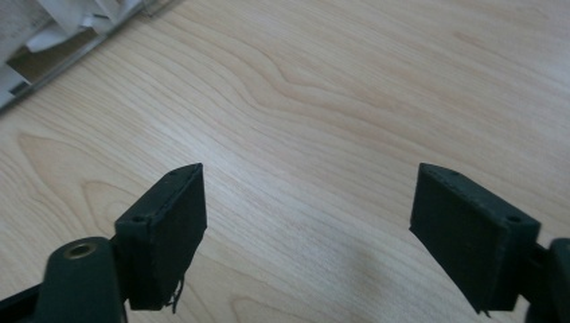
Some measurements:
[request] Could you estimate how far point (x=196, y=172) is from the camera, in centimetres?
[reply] 9.1
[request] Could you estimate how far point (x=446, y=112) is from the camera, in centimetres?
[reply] 17.3
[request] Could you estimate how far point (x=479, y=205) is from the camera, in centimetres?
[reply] 7.0
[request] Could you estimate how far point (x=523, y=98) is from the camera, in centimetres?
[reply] 17.8
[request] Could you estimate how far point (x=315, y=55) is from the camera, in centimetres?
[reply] 19.7
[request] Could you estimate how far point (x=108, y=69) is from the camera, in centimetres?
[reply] 19.3
